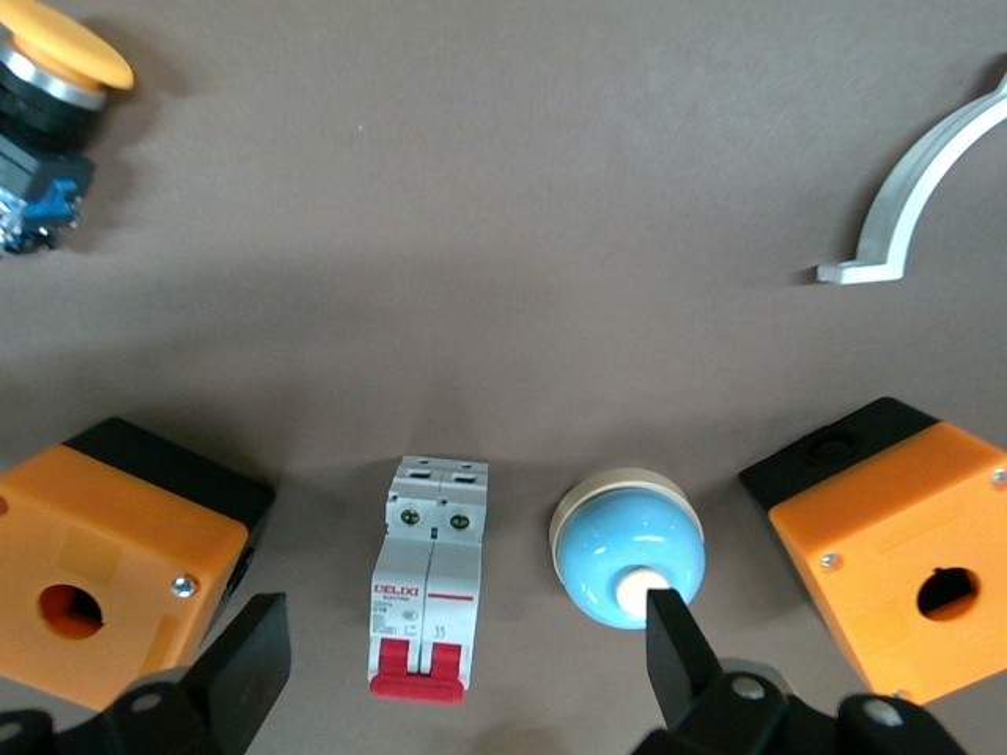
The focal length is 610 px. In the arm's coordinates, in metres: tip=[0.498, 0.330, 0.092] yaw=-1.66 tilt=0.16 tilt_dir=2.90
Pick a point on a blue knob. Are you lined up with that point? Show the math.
Blue knob: pixel (628, 551)
Where the gripper would land: (479, 502)
Offset right in the picture ≈ 0.055 m
Offset up in the picture ≈ -0.021 m
Picture right, in the arm's axes = (cos(yaw), sin(yaw)) = (cos(-1.66), sin(-1.66)) = (-0.089, -0.996)
Picture up, in the arm's axes = (-sin(yaw), cos(yaw)) = (0.996, -0.089)
Move = offset right * picture right + offset up * picture up = 0.055 * (-0.089, -0.996) + (-0.021) * (0.996, -0.089) = (-0.026, -0.053) m
New position = tip + move = (0.498, 0.330) + (-0.026, -0.053) = (0.472, 0.277) m
Distance to move = sqrt((-0.026)^2 + (-0.053)^2) = 0.059 m
Lined up (within 0.02 m)? 0.059 >= 0.02, so no
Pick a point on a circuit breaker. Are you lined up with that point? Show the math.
Circuit breaker: pixel (428, 573)
Where the gripper would land: (479, 502)
Offset right in the picture ≈ -0.016 m
Offset up in the picture ≈ -0.014 m
Picture right, in the arm's axes = (cos(yaw), sin(yaw)) = (cos(-1.66), sin(-1.66)) = (-0.089, -0.996)
Picture up, in the arm's axes = (-sin(yaw), cos(yaw)) = (0.996, -0.089)
Move = offset right * picture right + offset up * picture up = -0.016 * (-0.089, -0.996) + (-0.014) * (0.996, -0.089) = (-0.013, 0.017) m
New position = tip + move = (0.498, 0.330) + (-0.013, 0.017) = (0.485, 0.347) m
Distance to move = sqrt((-0.013)^2 + 0.017^2) = 0.021 m
Lined up (within 0.02 m)? 0.021 >= 0.02, so no
